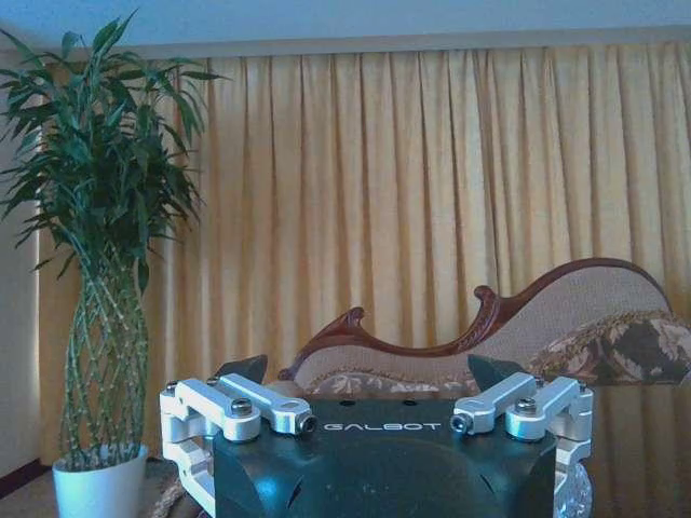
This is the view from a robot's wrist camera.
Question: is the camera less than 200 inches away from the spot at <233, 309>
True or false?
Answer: true

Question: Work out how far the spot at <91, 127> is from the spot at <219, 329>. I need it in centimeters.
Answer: about 119.8 centimeters

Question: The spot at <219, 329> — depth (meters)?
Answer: about 2.370 meters

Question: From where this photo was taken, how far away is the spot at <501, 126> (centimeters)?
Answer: about 242.9 centimeters

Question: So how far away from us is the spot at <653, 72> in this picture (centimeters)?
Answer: about 245.7 centimeters

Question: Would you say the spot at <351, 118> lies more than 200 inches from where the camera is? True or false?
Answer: false

